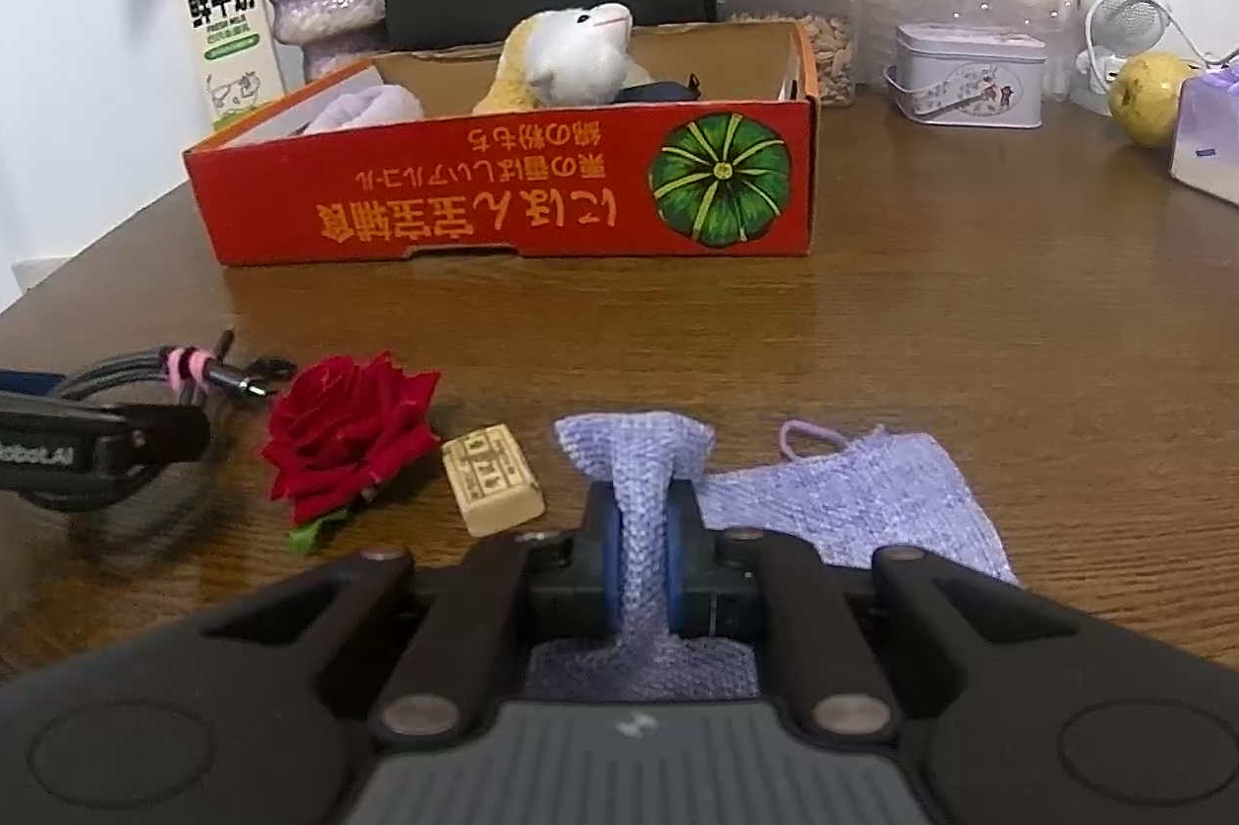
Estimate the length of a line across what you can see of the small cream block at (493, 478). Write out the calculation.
Real size ~ 2.1 cm
Endpoints: (454, 494), (527, 466)
Apparent size = sqrt((527 - 454)**2 + (494 - 466)**2) = 78 px
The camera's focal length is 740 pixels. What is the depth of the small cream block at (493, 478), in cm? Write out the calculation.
Distance from the camera = focal length * real size / apparent size = 740 * 2.1 / 78 = 19.9 cm
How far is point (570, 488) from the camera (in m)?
0.206
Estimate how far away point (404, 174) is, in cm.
31.9
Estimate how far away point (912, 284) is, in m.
0.286
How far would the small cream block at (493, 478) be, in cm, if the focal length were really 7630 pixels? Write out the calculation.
Distance from the camera = focal length * real size / apparent size = 7630 * 2.1 / 78 = 205.4 cm
